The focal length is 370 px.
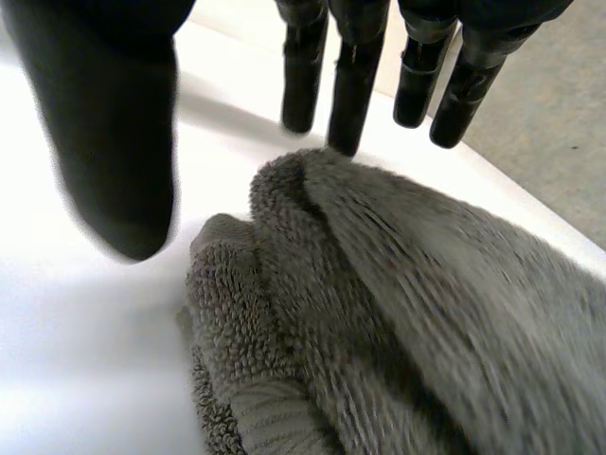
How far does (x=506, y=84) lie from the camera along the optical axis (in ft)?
2.382

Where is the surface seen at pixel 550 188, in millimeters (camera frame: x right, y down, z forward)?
(439, -63, 647)

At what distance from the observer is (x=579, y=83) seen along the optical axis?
622 millimetres

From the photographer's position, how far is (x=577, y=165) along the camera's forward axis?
61.7 cm

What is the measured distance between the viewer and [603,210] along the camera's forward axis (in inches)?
22.94

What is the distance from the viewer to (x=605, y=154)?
58.7 centimetres

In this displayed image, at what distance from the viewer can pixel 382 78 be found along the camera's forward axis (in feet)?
2.685

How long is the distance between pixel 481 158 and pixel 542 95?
5.76 inches

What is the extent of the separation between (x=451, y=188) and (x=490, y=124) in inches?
12.46

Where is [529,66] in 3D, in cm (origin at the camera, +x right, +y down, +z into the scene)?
(43.0, -29.5, 69.1)

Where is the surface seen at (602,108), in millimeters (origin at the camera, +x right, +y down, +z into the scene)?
(486, -186, 593)

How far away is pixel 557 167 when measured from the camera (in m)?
0.641

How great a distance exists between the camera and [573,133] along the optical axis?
2.049ft

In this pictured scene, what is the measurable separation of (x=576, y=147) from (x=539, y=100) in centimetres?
11.4

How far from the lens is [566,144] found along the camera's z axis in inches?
24.86

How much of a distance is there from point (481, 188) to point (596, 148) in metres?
0.208
